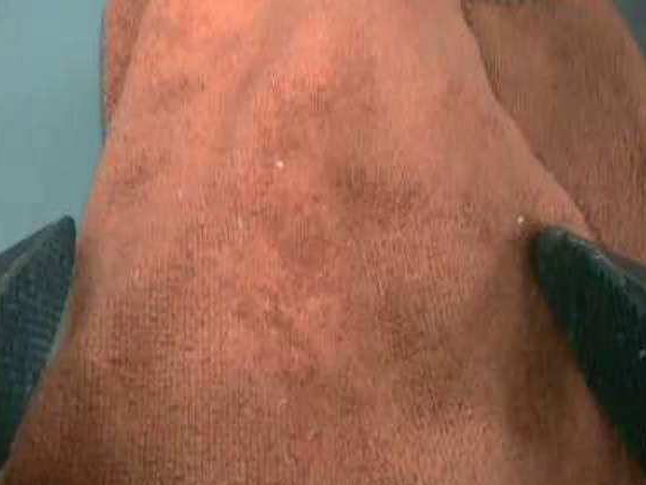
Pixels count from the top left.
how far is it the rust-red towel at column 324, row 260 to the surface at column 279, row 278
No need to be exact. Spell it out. one centimetre
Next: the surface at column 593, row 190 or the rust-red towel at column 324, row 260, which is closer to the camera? the rust-red towel at column 324, row 260
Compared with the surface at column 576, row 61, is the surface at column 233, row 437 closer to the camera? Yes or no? yes
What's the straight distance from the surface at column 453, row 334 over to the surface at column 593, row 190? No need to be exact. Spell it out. six centimetres
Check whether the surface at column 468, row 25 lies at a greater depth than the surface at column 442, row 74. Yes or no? yes
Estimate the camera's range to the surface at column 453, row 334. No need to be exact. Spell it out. twelve centimetres
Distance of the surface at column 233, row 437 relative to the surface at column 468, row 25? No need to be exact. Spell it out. thirteen centimetres
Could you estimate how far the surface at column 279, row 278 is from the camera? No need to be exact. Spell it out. twelve centimetres
